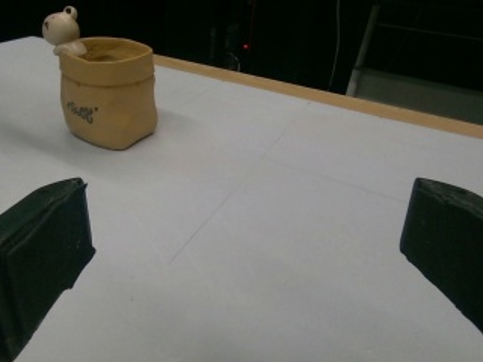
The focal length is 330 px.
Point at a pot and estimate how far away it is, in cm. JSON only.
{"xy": [109, 94], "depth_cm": 25.5}
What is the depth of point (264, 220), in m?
0.220
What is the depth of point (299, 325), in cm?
16.0
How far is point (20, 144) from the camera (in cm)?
29.0
